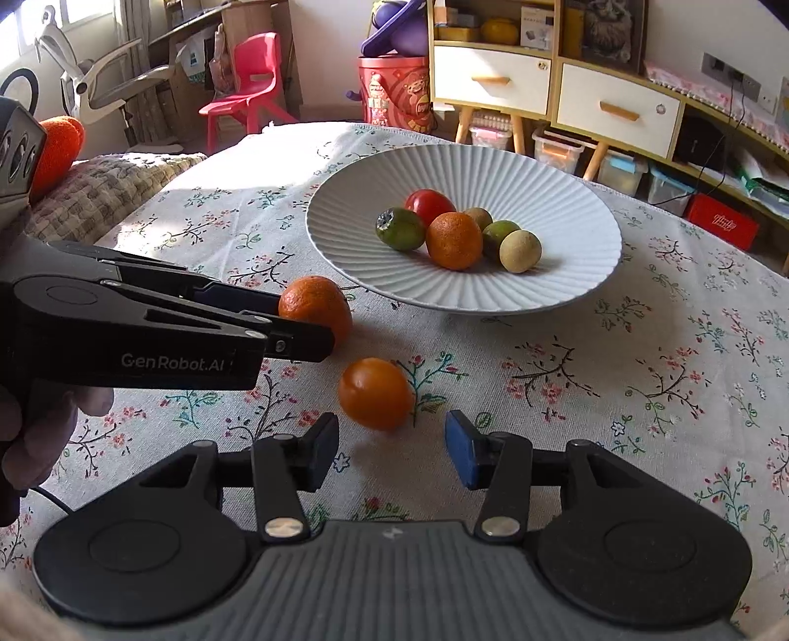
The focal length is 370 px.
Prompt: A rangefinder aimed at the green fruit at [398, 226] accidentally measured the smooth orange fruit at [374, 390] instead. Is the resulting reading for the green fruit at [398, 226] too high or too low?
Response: too low

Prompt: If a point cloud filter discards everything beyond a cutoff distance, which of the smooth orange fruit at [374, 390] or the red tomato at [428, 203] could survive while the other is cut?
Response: the smooth orange fruit

